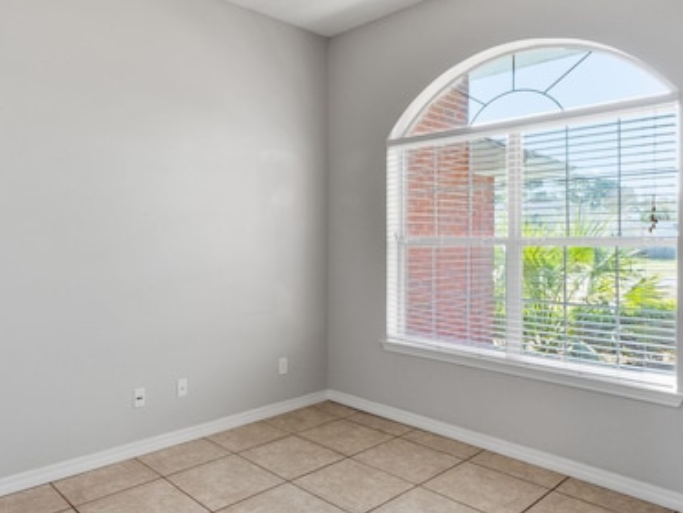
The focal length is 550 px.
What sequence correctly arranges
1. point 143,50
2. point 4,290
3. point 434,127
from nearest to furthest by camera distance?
point 4,290, point 143,50, point 434,127

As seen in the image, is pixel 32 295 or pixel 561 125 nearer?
pixel 32 295

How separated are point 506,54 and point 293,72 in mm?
1441

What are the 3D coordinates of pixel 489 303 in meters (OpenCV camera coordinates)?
(0.87, 0.27, 3.47)

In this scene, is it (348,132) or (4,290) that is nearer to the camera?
(4,290)

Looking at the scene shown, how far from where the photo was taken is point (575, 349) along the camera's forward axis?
3.14 meters

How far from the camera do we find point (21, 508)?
2.41 m

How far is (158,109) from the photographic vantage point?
10.2 feet

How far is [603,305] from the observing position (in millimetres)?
3032

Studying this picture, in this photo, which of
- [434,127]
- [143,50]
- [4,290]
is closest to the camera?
[4,290]

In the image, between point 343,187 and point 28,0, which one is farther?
point 343,187

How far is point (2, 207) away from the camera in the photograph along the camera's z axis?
2.47 metres

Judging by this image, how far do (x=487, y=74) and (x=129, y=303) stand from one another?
2.56 metres

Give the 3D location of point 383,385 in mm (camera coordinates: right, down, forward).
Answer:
(270, 890, 3935)

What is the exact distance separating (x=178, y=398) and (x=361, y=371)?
4.50ft

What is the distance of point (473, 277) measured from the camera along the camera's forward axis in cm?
354

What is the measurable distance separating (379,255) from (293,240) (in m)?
0.62

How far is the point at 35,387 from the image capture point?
8.64ft

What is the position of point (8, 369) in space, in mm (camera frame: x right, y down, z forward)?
(-1636, 554, 2534)

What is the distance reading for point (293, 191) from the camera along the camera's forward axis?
13.0ft

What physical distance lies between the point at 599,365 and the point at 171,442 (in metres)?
2.40

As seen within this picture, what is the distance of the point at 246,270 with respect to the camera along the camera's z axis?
3.65 metres

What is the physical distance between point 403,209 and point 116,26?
2169 millimetres
